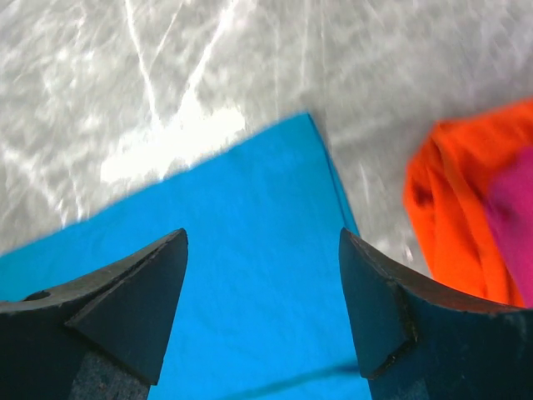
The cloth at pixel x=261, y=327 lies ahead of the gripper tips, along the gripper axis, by 0.8 centimetres.
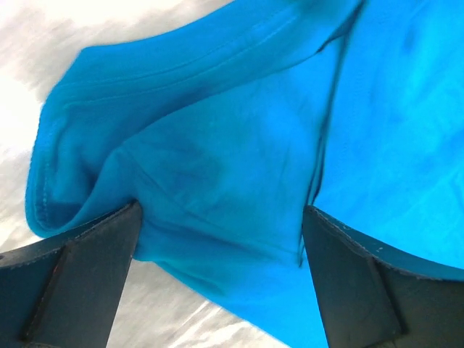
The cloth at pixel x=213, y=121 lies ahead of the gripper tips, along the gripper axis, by 3.3 centimetres.
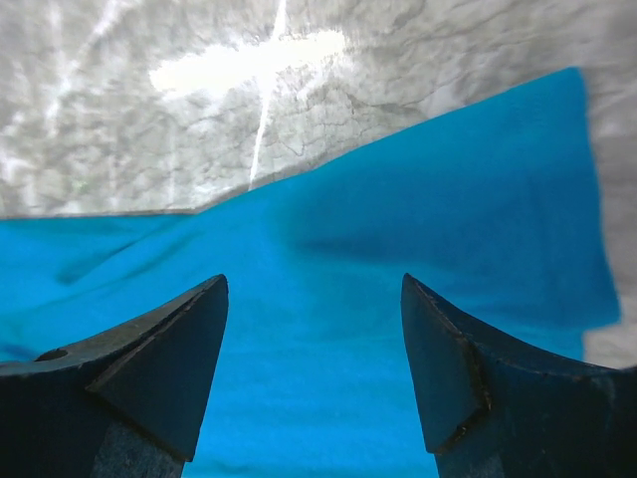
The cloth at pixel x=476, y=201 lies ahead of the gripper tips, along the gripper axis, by 3.0 centimetres.
